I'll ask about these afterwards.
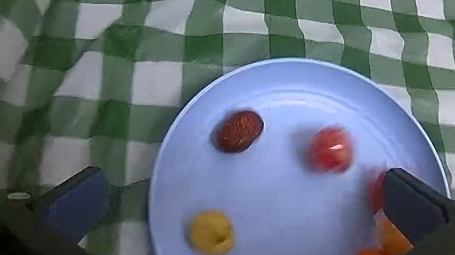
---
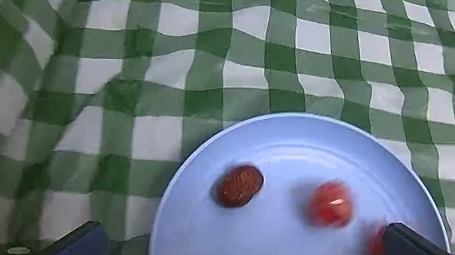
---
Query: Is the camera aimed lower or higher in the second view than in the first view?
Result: higher
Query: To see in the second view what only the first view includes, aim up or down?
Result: down
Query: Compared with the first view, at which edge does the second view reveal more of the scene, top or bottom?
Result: top
